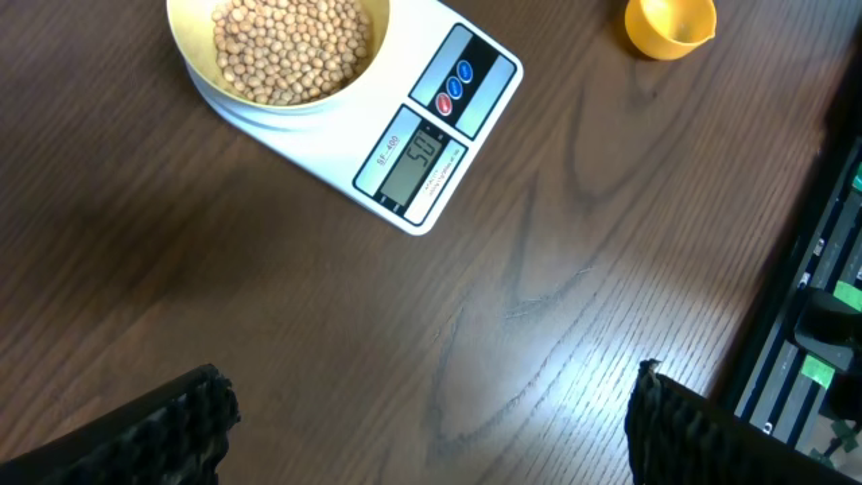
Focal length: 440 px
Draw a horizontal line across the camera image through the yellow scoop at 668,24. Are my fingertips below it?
Yes.
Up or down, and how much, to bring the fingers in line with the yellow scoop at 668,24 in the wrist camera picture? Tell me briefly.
The yellow scoop at 668,24 is 8 cm up.
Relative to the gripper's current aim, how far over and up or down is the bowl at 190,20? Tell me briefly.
13 cm left and 8 cm up.
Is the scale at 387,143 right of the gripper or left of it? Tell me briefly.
left
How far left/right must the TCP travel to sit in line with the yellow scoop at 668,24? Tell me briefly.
18 cm right, approximately.
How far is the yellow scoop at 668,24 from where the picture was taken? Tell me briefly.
Approximately 34 cm.
